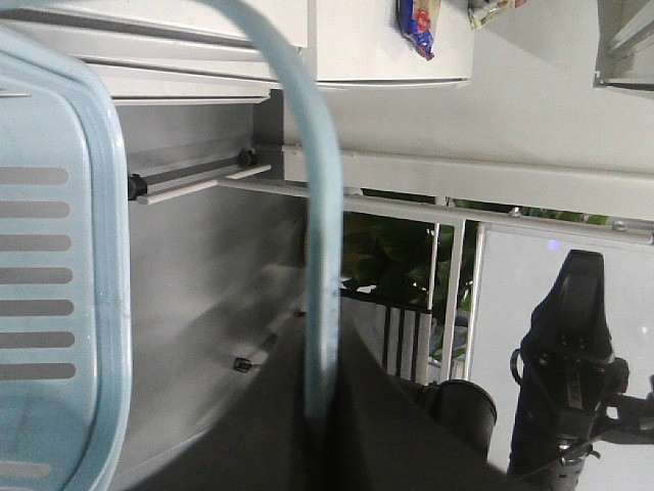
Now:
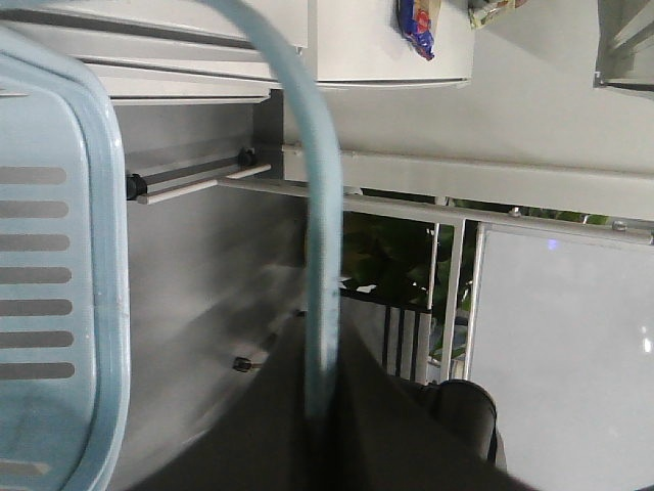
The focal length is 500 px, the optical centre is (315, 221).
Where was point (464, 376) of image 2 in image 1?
[464, 377]
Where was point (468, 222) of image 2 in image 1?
[468, 222]
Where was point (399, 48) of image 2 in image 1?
[398, 48]
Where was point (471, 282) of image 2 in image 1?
[471, 283]
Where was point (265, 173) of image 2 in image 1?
[265, 173]
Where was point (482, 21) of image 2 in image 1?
[482, 21]
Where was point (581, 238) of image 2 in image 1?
[582, 238]
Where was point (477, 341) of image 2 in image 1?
[477, 341]
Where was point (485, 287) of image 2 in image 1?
[486, 288]
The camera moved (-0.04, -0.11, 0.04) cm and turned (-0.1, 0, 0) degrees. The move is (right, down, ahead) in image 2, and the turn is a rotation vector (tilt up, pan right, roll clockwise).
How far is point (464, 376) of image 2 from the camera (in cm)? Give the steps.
In image 1: (464, 377)
Lens distortion: small
Without the rotation = (464, 377) rotated by (0.1, 0, 0) degrees = (464, 376)
Disparity in x = 464 - 464 = 0 px, too small to triangulate
Depth by eye ≈ 124.9 cm
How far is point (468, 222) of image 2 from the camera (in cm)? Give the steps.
In image 1: (468, 222)
Lens distortion: small
Without the rotation = (468, 222) rotated by (0.1, 0, 0) degrees = (468, 221)
Disparity in y = 221 - 222 = -1 px, too small to triangulate
Depth by eye ≈ 119.6 cm
